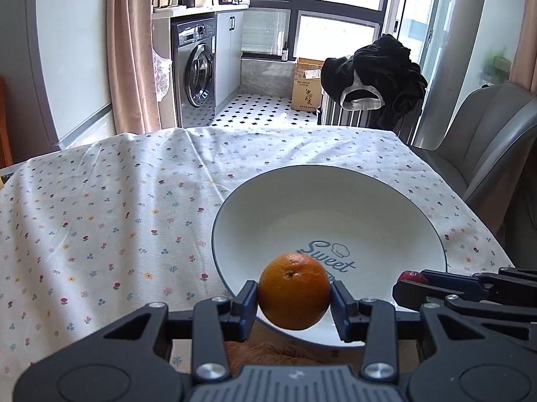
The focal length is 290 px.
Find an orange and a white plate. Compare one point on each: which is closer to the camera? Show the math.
Orange: pixel (293, 284), depth ≈ 12.9 cm
White plate: pixel (340, 216), depth ≈ 30.1 cm
Compare the depths: 12.9 < 30.1
Closer: orange
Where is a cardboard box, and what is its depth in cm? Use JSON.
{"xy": [306, 89], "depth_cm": 223.5}
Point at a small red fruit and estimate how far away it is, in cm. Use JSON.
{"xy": [411, 275], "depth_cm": 19.0}
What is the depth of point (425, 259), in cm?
24.7
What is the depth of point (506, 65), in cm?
85.6
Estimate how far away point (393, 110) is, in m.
1.047
